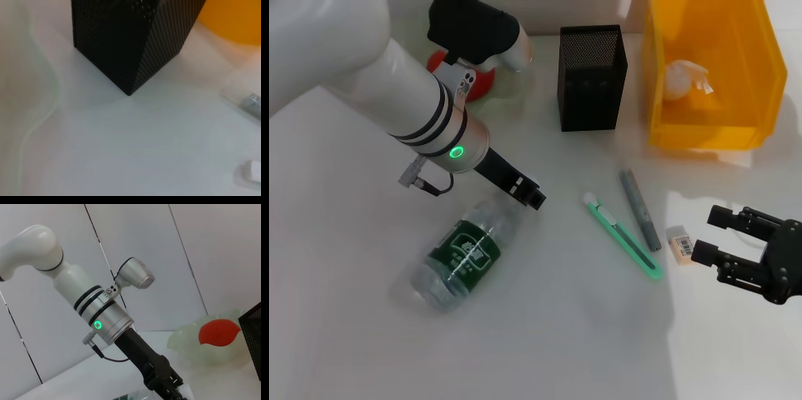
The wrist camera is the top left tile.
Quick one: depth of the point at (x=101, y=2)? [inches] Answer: Approximately 7.2 in.
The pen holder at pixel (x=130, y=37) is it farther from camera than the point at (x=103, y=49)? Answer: Nope.
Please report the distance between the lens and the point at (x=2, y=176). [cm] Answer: It's roughly 19.6 cm from the lens.
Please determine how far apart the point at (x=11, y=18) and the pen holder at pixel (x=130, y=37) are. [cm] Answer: 12.7 cm
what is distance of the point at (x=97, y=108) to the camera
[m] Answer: Depth: 0.231 m.
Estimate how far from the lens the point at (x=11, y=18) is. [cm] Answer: It's 25.1 cm away.
